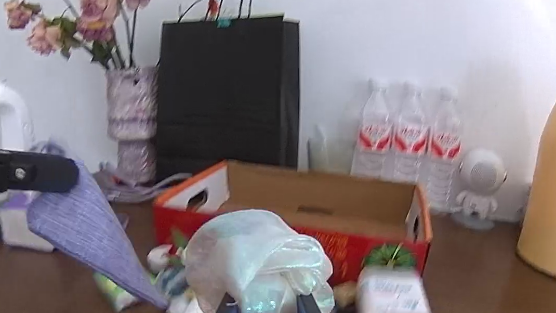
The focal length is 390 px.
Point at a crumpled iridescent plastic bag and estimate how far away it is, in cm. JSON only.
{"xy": [262, 251], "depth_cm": 15.2}
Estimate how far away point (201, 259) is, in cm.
16.4
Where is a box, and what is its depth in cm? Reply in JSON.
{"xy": [349, 244], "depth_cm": 40.2}
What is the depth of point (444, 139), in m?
0.599
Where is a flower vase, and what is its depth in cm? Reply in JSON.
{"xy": [130, 121], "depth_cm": 72.8}
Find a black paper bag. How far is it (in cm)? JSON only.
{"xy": [228, 95], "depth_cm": 64.7}
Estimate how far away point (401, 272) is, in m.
0.371
